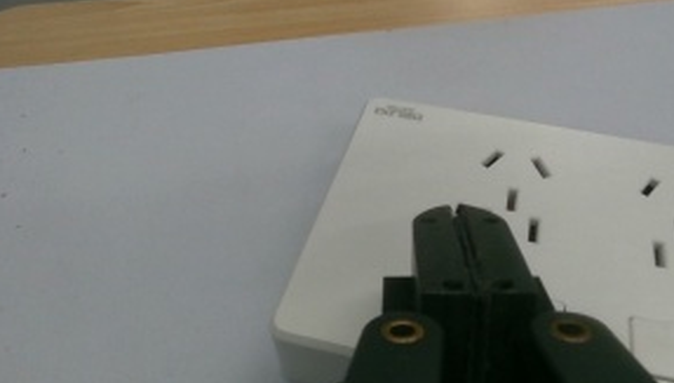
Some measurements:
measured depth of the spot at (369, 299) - 115 mm.
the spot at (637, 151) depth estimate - 140 mm.
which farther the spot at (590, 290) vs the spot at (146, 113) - The spot at (146, 113).
